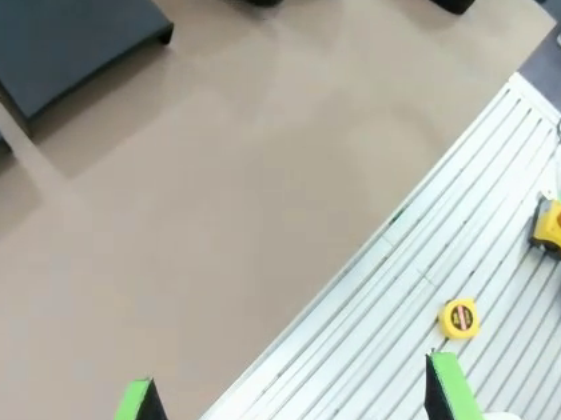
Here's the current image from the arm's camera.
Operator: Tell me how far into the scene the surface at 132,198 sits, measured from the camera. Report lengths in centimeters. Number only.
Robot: 53.5
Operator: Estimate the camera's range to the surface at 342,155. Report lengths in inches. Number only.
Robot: 23.8
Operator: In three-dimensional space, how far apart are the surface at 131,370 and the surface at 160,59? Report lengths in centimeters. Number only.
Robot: 39.8
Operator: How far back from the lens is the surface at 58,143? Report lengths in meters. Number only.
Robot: 0.545
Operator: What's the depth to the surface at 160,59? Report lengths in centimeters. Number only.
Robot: 61.8
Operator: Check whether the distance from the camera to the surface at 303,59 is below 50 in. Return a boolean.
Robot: True
